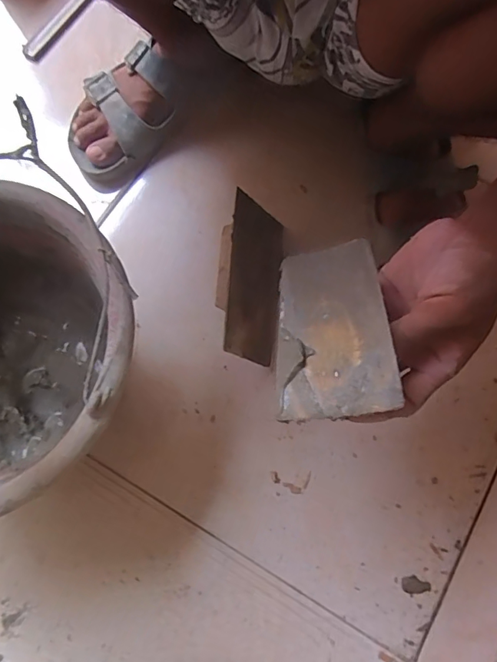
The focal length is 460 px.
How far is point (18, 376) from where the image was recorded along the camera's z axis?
1.436 feet

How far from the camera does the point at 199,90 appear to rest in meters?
0.557

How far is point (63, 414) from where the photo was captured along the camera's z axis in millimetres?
439

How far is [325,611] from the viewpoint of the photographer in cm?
42.5

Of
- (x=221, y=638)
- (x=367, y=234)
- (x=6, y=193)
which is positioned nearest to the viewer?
(x=6, y=193)

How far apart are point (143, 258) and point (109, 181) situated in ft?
0.316

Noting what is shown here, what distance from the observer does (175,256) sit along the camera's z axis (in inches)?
20.18

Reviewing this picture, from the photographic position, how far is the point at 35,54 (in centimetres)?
56.5

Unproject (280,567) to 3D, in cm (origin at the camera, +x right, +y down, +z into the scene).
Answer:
(3.0, 22.3, 43.4)

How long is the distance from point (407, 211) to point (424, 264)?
0.228 meters

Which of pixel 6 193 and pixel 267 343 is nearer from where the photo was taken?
pixel 6 193

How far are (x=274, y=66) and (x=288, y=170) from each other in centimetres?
12.1

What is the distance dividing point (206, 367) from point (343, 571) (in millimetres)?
238

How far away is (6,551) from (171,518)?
0.156m

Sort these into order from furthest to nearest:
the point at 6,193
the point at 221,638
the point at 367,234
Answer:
the point at 367,234 > the point at 221,638 > the point at 6,193

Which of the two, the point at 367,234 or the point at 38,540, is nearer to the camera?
the point at 38,540

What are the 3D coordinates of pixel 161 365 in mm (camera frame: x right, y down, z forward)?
(-90, 36, 477)

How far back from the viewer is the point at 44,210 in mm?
356

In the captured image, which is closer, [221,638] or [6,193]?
[6,193]

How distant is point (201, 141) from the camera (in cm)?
55.4

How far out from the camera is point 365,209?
0.511 meters

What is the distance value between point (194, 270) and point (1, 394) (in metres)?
0.226

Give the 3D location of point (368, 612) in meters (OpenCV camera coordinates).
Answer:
(0.112, 0.263, 0.429)
